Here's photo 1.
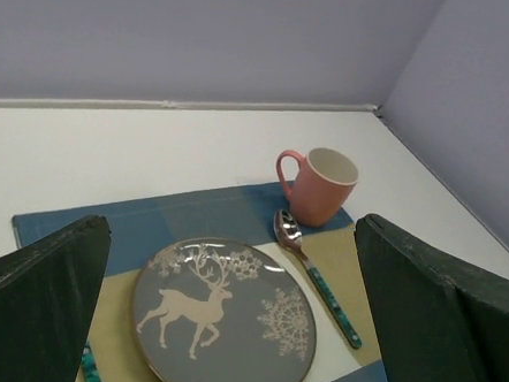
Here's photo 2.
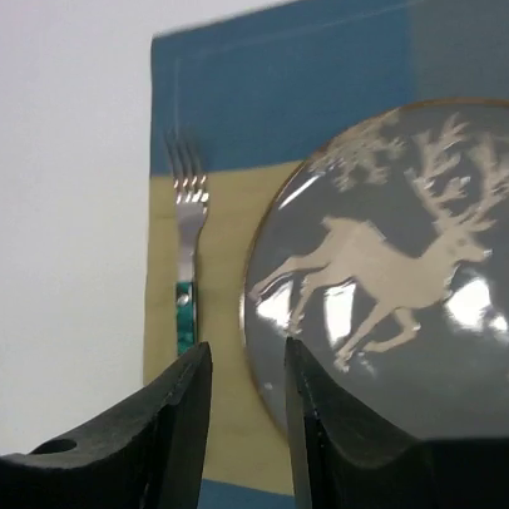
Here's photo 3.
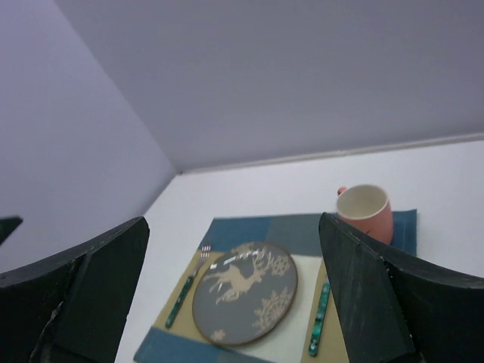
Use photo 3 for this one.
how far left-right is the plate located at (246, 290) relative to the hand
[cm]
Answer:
right: 1.1
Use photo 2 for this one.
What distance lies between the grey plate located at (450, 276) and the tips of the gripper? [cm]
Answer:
15.1
